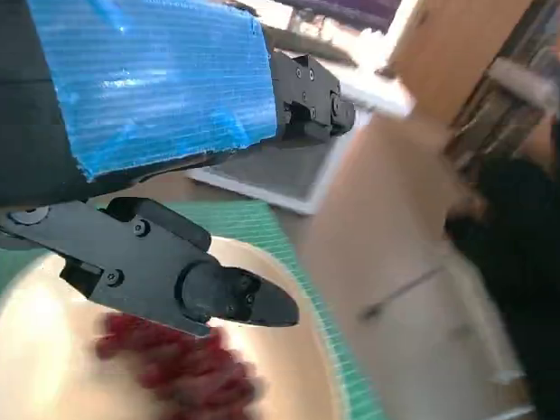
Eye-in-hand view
Input: How much distance lies between the grapes @ 177,359 and the point at 79,399, point to point? Reply in plain English.
Output: The distance separating the grapes @ 177,359 and the point at 79,399 is roughly 0.069 m.
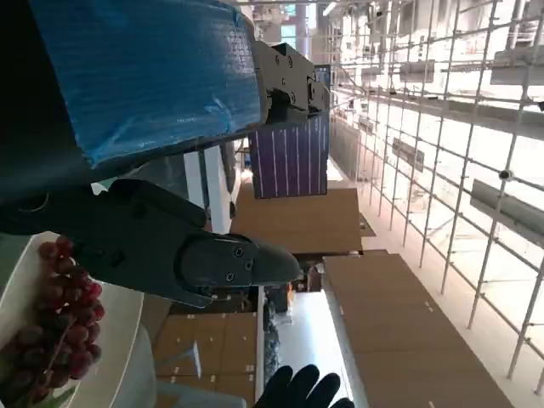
Input: How much distance lies between the point at 241,320 and the grapes @ 60,320, point to point? Reply in plain English.
Output: The distance separating the point at 241,320 and the grapes @ 60,320 is roughly 1.632 m.
